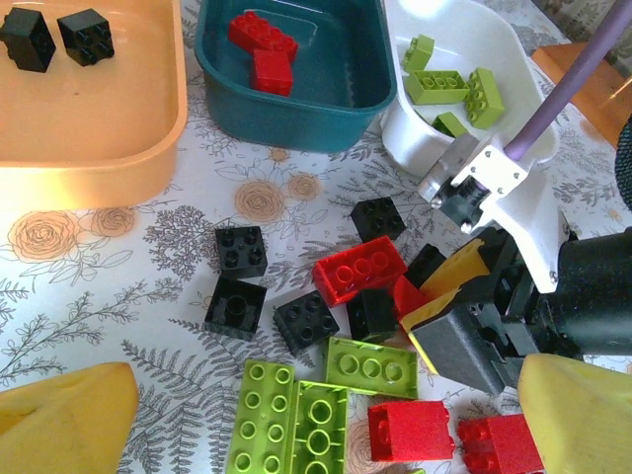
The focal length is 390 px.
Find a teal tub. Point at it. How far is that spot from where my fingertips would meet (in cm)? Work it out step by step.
Where the fingertips would meet: at (326, 378), depth ≈ 9.4 cm
Teal tub: at (286, 123), depth ≈ 30.4 cm
Forward = object depth - fingertip depth = 30.4 - 9.4 = 21.0 cm
Right of the fingertips ≈ -2.8 cm
Down from the fingertips ≈ -12.4 cm
Straight-line distance = √(forward² + right² + down²) = √(21.0² + (-2.8)² + (-12.4)²) = 24.5 cm
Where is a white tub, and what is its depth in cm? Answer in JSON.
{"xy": [415, 148], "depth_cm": 33.2}
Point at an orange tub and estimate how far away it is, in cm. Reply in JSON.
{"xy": [99, 148], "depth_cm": 28.8}
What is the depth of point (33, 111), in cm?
28.8
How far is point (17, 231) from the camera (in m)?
0.247
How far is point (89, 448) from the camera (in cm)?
7.8
